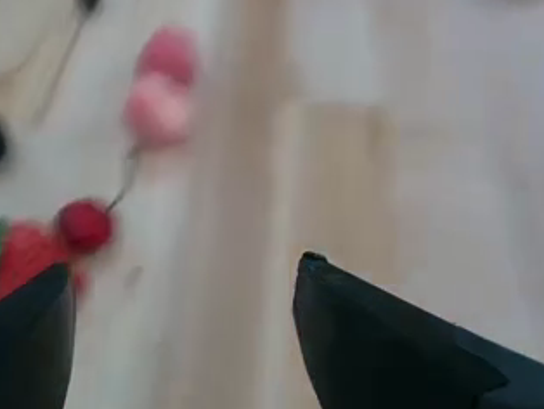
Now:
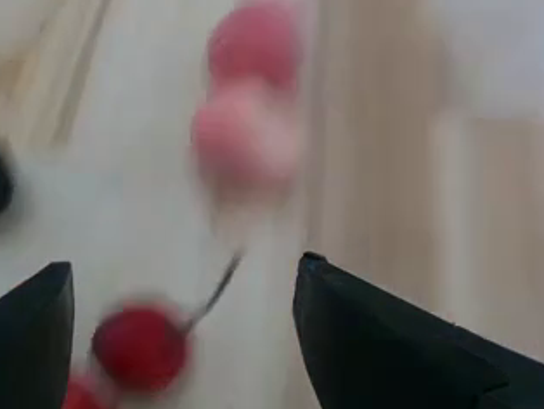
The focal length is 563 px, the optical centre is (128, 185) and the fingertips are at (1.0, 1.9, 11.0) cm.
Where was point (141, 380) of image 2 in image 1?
[85, 246]
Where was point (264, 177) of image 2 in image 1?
[168, 136]
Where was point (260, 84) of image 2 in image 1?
[167, 77]
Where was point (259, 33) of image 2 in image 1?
[169, 48]
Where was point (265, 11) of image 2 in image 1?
[176, 35]
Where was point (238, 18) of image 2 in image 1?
[156, 39]
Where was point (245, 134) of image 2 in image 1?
[153, 104]
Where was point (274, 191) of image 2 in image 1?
[175, 145]
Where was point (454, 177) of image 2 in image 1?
[291, 139]
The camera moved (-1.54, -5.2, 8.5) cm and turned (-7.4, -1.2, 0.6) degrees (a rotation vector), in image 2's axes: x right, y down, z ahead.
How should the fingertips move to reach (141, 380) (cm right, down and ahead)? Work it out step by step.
In image 1: (85, 246)
Lens distortion: small
Without the rotation = (85, 246) rotated by (7.4, 1.2, -0.6) degrees = (97, 173)
Parallax in y = 173 - 380 = -207 px
Pixels from centre = 173 - 185 = -12 px
Depth = (focal length × move down - pixels from centre × move ahead) / parallax = (563 × (-5.2) - (-12) × 8.5) / (-207) = (-2927.6 - (-102)) / (-207) = -2825.6 / (-207) = 13.7 cm
Right of the camera = (x - centre x) × depth / focal length = (141 - 128) × 13.7 / 563 = 0.3 cm
Down from the camera = (y - centre y) × depth / focal length = (380 - 185) × 13.7 / 563 = 4.7 cm
Offset = (right, down, depth) - fingertips = (0.3, 4.7, 13.7) - (1.0, 1.9, 11.0) = (-0.7, 2.8, 2.7) cm
If I closed now, would that point be between the fingertips? no
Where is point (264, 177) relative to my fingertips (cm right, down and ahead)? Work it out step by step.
In image 1: (168, 136)
Lens distortion: small
Without the rotation = (168, 136) rotated by (7.4, 1.2, -0.6) degrees = (180, 61)
Parallax in y = 61 - 177 = -116 px
Pixels from centre = 61 - 185 = -124 px
Depth = (focal length × move down - pixels from centre × move ahead) / parallax = (563 × (-5.2) - (-124) × 8.5) / (-116) = (-2927.6 - (-1054)) / (-116) = -1873.6 / (-116) = 16.2 cm
Right of the camera = (x - centre x) × depth / focal length = (264 - 128) × 16.2 / 563 = 3.9 cm
Down from the camera = (y - centre y) × depth / focal length = (177 - 185) × 16.2 / 563 = -0.2 cm
Offset = (right, down, depth) - fingertips = (3.9, -0.2, 16.2) - (1.0, 1.9, 11.0) = (2.9, -2.1, 5.2) cm
If I closed now, would that point be between the fingertips? no
